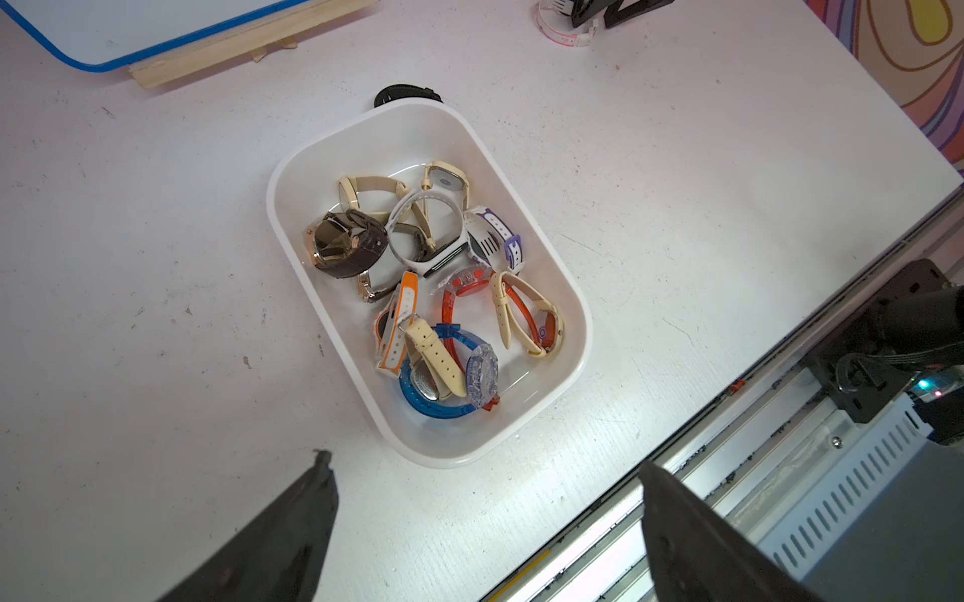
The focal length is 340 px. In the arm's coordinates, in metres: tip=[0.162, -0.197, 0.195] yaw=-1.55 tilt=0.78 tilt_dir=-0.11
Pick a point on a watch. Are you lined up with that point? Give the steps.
Watch: pixel (544, 343)
Where the gripper would land if it went straight down: (457, 438)
Gap right in the image ~ 0.071 m
Gap up in the image ~ 0.068 m
Image right, in the arm's axes = (cos(yaw), sin(yaw)) = (cos(-1.55), sin(-1.55)) = (0.021, -1.000)
Image up, in the arm's axes = (-sin(yaw), cos(yaw)) = (1.000, 0.021)
Move = gap right * image right + gap up * image up = 0.071 * (0.021, -1.000) + 0.068 * (1.000, 0.021) = (0.069, -0.070) m
Target = tip + move = (0.162, -0.197) + (0.069, -0.070) = (0.231, -0.267) m
Length of the move = sqrt(0.069**2 + (-0.070)**2) = 0.098 m
Lined up (within 0.02 m)? 0.098 >= 0.02, so no
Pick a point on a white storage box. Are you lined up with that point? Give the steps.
White storage box: pixel (413, 132)
Where the gripper would land if it went straight down: (457, 438)
Gap right in the image ~ -0.042 m
Gap up in the image ~ 0.235 m
Image right, in the arm's axes = (cos(yaw), sin(yaw)) = (cos(-1.55), sin(-1.55)) = (0.021, -1.000)
Image up, in the arm's axes = (-sin(yaw), cos(yaw)) = (1.000, 0.021)
Move = gap right * image right + gap up * image up = -0.042 * (0.021, -1.000) + 0.235 * (1.000, 0.021) = (0.234, 0.047) m
Target = tip + move = (0.162, -0.197) + (0.234, 0.047) = (0.396, -0.150) m
Length of the move = sqrt(0.234**2 + 0.047**2) = 0.239 m
Lined up (within 0.02 m)? 0.239 >= 0.02, so no
